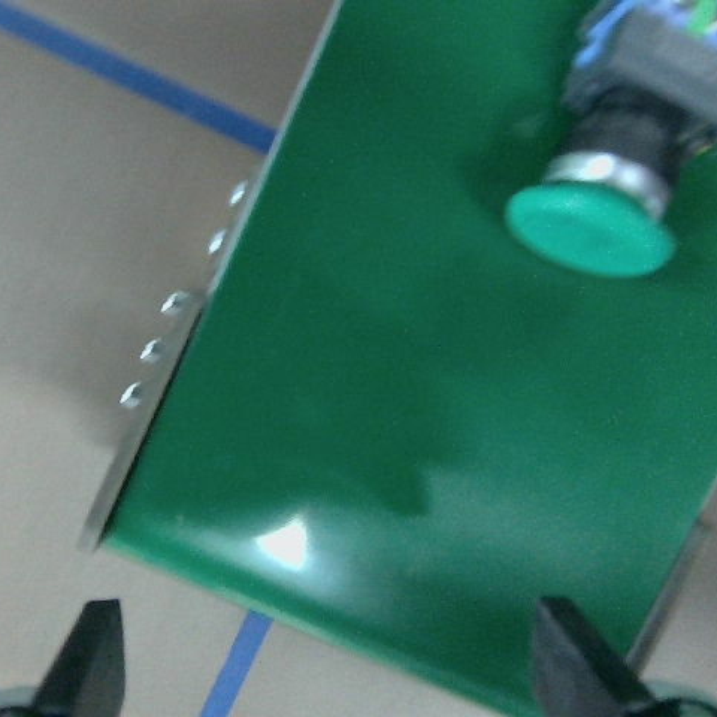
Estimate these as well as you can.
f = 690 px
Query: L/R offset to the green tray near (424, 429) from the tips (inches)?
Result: 1.1 right
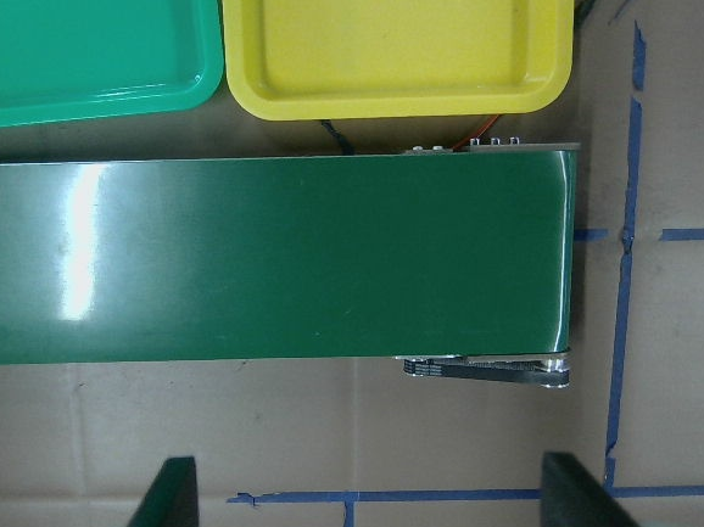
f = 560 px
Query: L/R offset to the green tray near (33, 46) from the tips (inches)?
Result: 9.7 left
